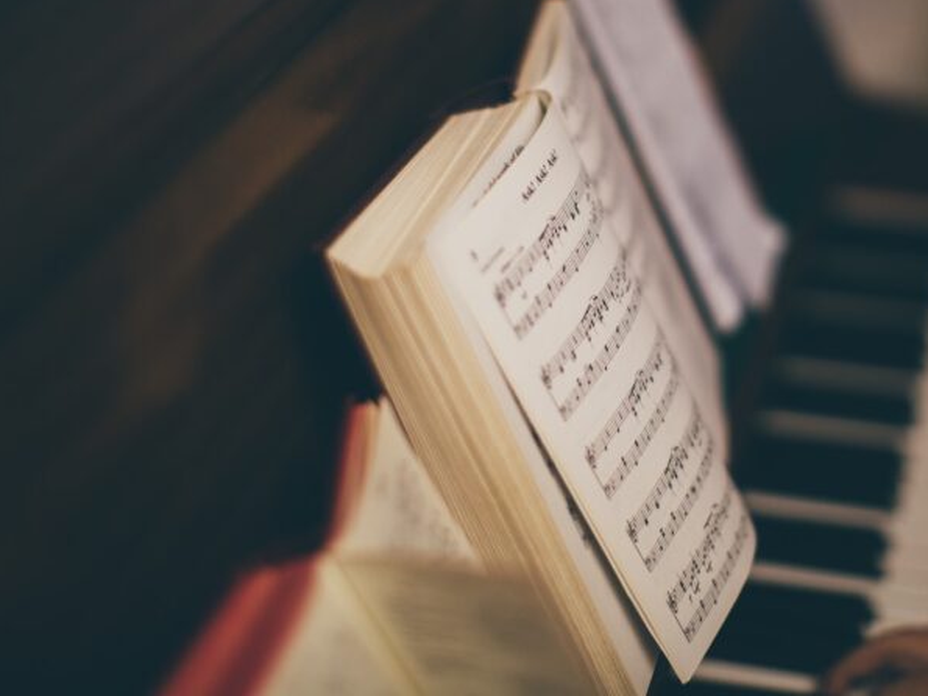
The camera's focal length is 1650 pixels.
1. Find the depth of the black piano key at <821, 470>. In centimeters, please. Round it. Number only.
90
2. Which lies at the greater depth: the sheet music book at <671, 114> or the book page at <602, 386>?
sheet music book
